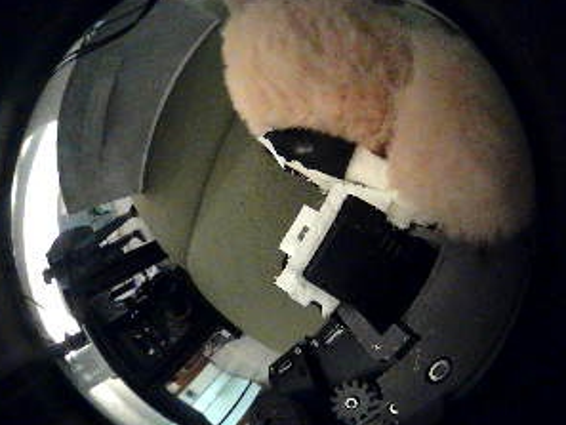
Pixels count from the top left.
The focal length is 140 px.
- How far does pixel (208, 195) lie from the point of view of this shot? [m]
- 0.146m.
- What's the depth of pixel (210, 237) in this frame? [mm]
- 161mm.
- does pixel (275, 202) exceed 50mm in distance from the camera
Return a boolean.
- True
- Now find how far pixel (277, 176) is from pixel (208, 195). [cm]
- 8.4cm.
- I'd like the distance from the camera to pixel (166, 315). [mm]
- 398mm.
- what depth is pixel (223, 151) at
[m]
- 0.126m.
